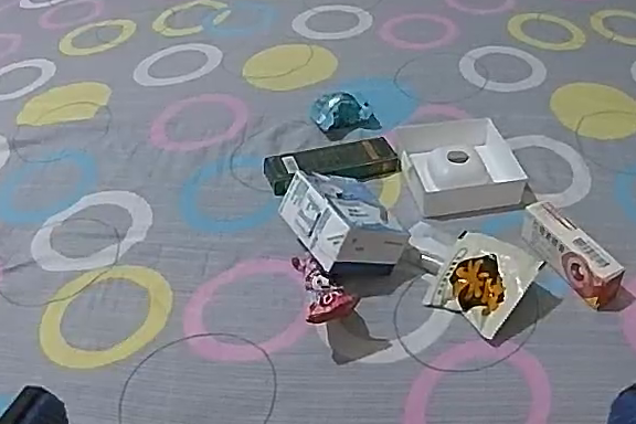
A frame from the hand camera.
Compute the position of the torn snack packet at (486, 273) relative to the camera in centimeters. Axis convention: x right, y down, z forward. [11.1, 5.3, 49.2]
